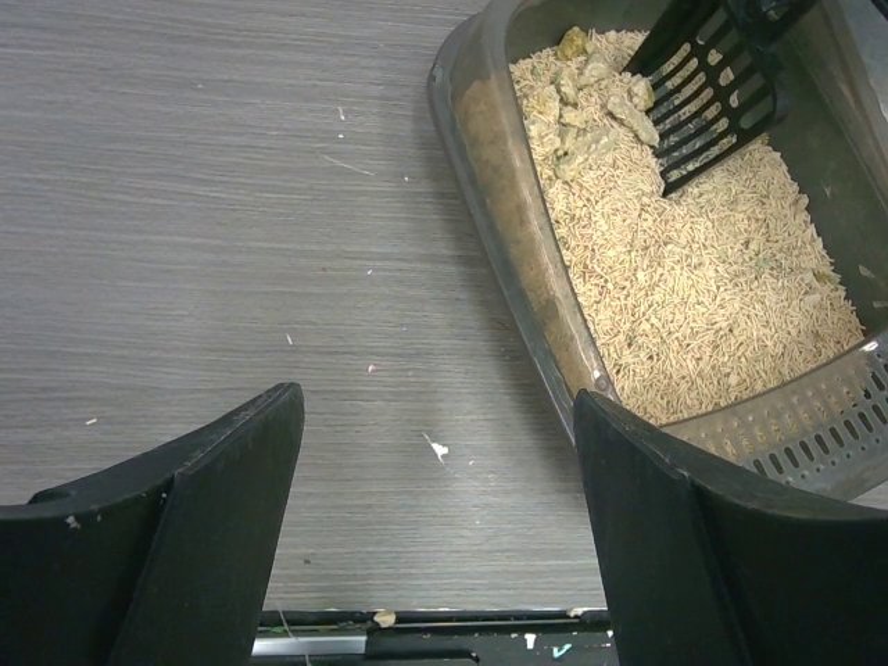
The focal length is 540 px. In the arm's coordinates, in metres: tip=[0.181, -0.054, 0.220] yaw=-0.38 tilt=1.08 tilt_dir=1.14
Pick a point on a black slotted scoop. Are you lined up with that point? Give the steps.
Black slotted scoop: at (708, 58)
Where the gripper would land, going straight down: (404, 422)
Offset right in the image ~ 0.180 m
Offset up in the image ~ 0.224 m
Image right, in the arm's axes = (cos(yaw), sin(yaw)) = (cos(-0.38), sin(-0.38)) = (0.929, -0.371)
Image up, in the arm's axes = (-sin(yaw), cos(yaw)) = (0.371, 0.929)
Move = offset right * image right + offset up * image up = 0.180 * (0.929, -0.371) + 0.224 * (0.371, 0.929) = (0.250, 0.141) m
Target = tip + move = (0.181, -0.054) + (0.250, 0.141) = (0.431, 0.087) m
Length of the move = sqrt(0.250**2 + 0.141**2) = 0.287 m
Lined up (within 0.02 m)? 0.287 >= 0.02, so no
